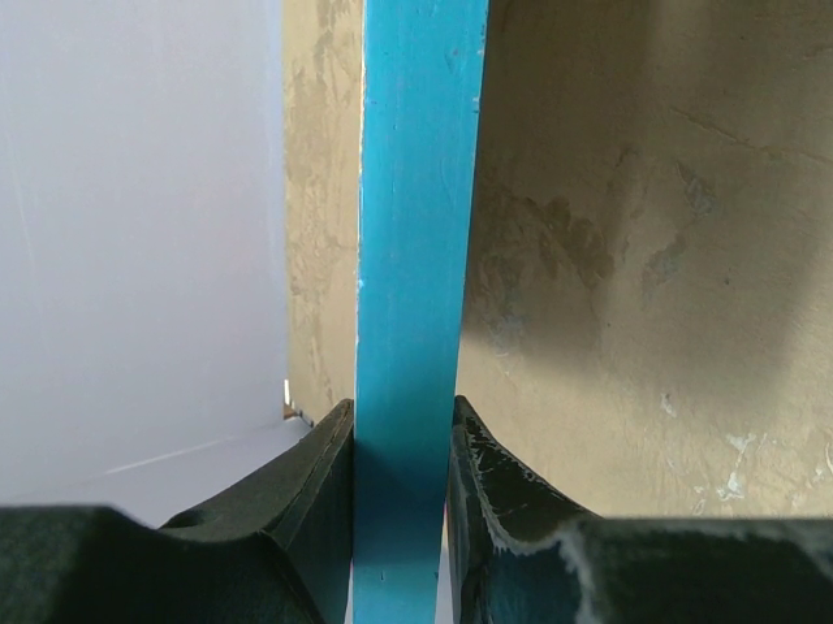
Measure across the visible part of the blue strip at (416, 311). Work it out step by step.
Real size ~ 1.8 cm
Endpoints: (358, 310), (461, 313)
Apparent size = sqrt((461 - 358)**2 + (313 - 310)**2) = 103 px
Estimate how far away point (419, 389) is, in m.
0.107
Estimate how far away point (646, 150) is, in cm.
27.6
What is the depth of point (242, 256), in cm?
62.9
